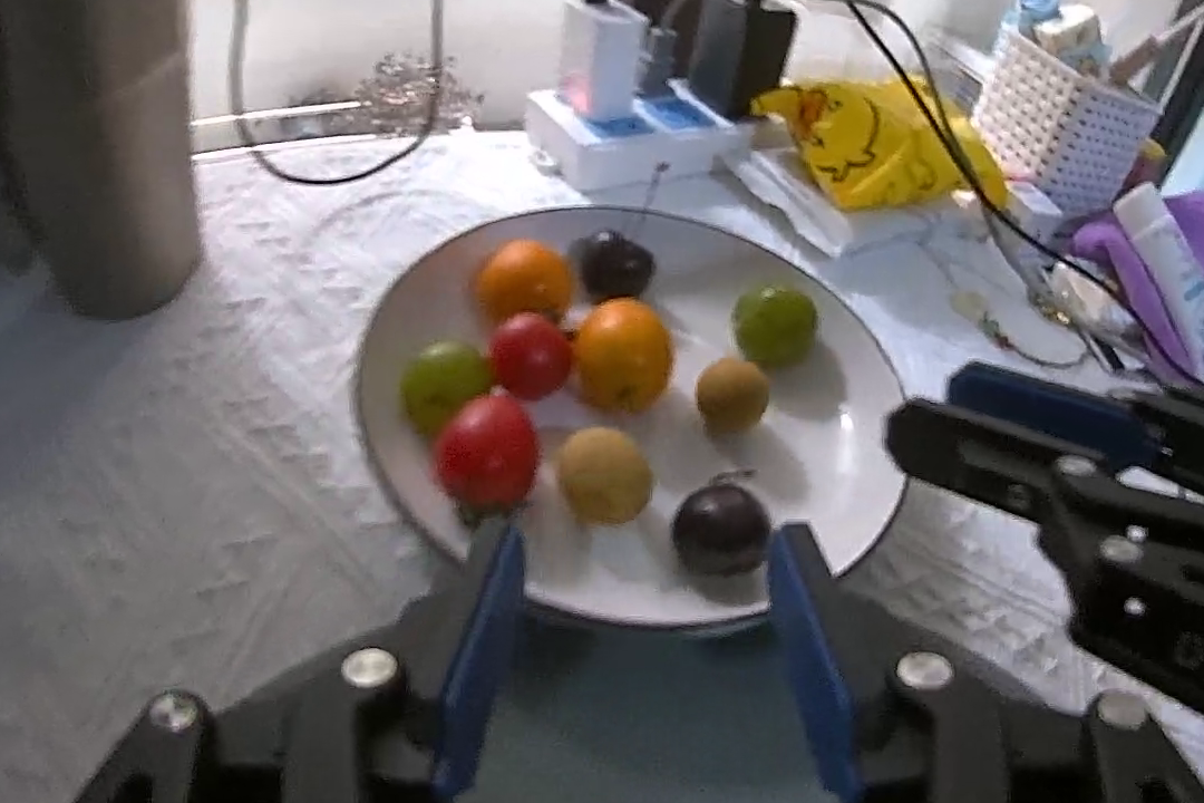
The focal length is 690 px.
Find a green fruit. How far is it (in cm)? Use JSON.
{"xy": [449, 373], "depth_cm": 19.6}
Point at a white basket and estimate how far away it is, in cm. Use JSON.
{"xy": [1056, 126], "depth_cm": 35.0}
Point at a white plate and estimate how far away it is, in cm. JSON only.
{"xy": [821, 463], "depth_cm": 22.2}
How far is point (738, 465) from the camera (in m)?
0.221
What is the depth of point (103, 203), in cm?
18.4
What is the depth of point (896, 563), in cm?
21.0
